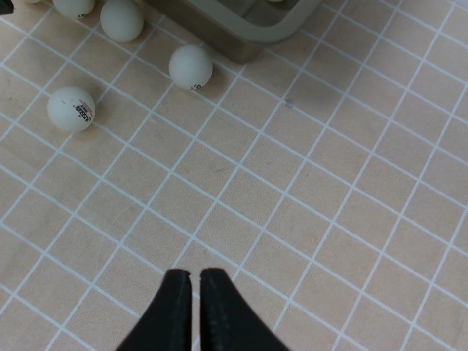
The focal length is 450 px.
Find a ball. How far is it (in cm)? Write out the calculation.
Location: (70, 104)
Endpoints: (47, 109), (95, 109)
Apparent size = 95 - 47 = 48 px
True size ≈ 3.9 cm
Distance = focal length × true size / apparent size = 450 × 3.9 / 48 = 36.6 cm
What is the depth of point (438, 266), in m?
0.386
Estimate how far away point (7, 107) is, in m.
0.410
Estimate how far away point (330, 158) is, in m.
0.411
